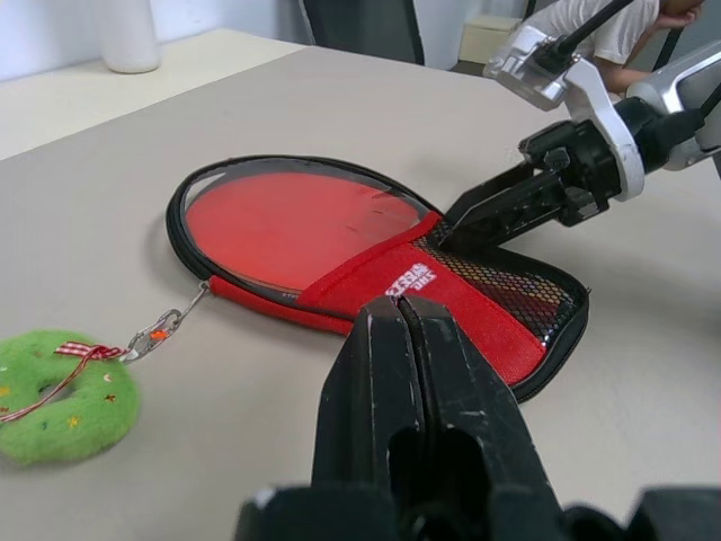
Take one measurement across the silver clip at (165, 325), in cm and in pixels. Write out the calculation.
Physical span ~ 6.3 cm
Endpoints: (120, 360), (209, 291)
Apparent span = sqrt((209 - 120)**2 + (360 - 291)**2) = 113 px
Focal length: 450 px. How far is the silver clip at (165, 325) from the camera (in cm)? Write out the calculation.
Depth = focal length * physical span / apparent span = 450 * 6.3 / 113 = 25.1 cm
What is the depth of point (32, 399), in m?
0.190
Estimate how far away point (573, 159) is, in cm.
25.4
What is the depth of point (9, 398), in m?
0.188
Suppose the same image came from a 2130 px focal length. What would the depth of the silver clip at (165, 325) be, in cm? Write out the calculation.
Depth = focal length * physical span / apparent span = 2130 * 6.3 / 113 = 118.8 cm
